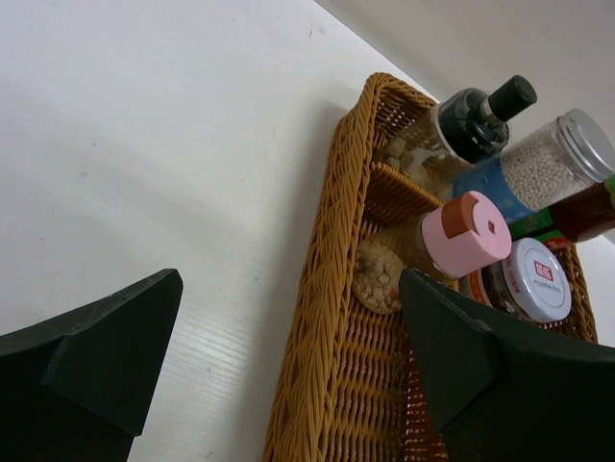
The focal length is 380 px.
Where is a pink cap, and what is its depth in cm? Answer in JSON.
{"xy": [466, 235], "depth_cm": 21.9}
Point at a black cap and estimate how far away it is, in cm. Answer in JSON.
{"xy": [515, 95], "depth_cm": 26.2}
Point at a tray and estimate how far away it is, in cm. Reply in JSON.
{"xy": [349, 404], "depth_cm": 25.5}
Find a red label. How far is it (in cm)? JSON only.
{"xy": [543, 269], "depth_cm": 27.0}
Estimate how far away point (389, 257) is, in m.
0.27
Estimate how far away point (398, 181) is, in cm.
29.5
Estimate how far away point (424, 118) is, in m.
0.31
